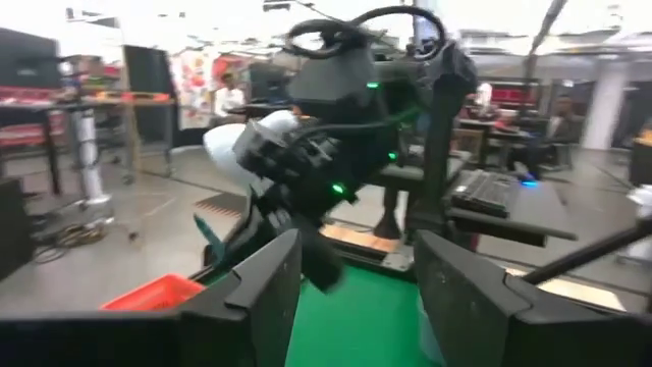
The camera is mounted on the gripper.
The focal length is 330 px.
Operator: Is it pixel (124, 66) or pixel (183, 222) that's closer to the camera?
Robot: Pixel (183, 222).
Operator: Depth reading at pixel (171, 24)?
Robot: 4.57 m.
Operator: What's the distance from my viewpoint to pixel (586, 27)?
Robot: 4.18 m.
